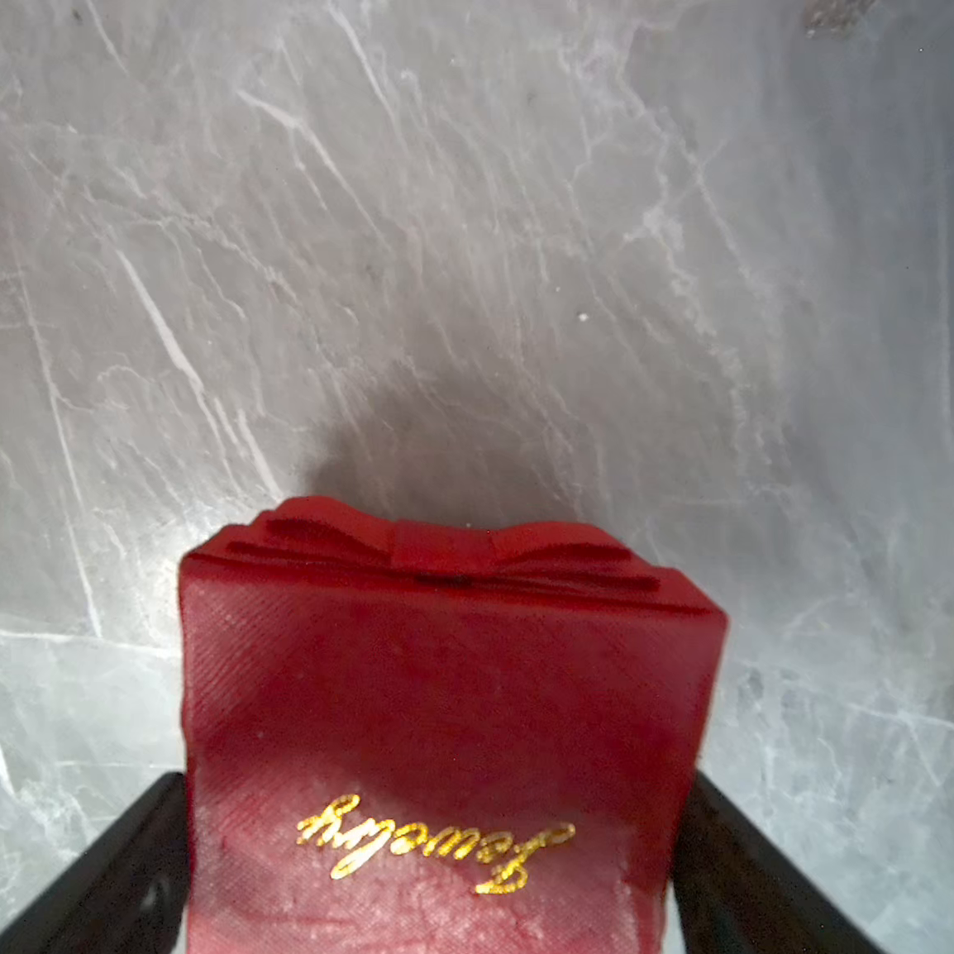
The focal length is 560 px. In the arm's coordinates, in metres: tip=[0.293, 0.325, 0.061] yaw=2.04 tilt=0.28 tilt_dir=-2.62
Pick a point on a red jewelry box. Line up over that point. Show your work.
Red jewelry box: pixel (445, 679)
Going straight down, the gripper lands at: (433, 801)
Gap right in the picture ≈ 0.002 m
Gap up in the picture ≈ 0.026 m
Picture right, in the arm's axes = (cos(yaw), sin(yaw)) = (cos(2.04), sin(2.04)) = (-0.452, 0.892)
Picture up, in the arm's axes = (-sin(yaw), cos(yaw)) = (-0.892, -0.452)
Move = gap right * picture right + gap up * picture up = 0.002 * (-0.452, 0.892) + 0.026 * (-0.892, -0.452) = (-0.024, -0.010) m
New position = tip + move = (0.293, 0.325) + (-0.024, -0.010) = (0.269, 0.315) m
Distance to move = sqrt((-0.024)^2 + (-0.010)^2) = 0.026 m
Lined up before the move (within 0.02 m)? 0.026 >= 0.02, so no
